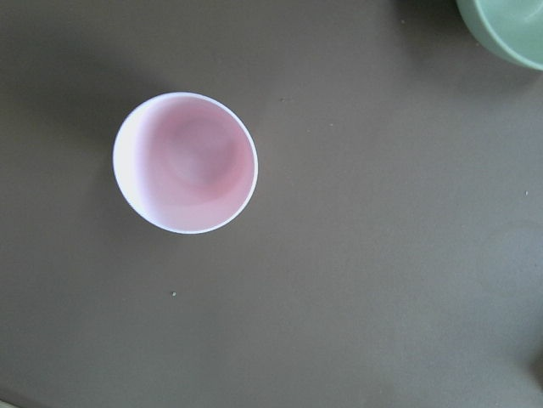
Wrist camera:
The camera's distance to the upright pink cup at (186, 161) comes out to 292 millimetres.
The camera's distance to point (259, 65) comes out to 280 millimetres.
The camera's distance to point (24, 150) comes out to 282 millimetres.
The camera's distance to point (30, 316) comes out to 311 millimetres.
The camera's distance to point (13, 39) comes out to 265 millimetres.
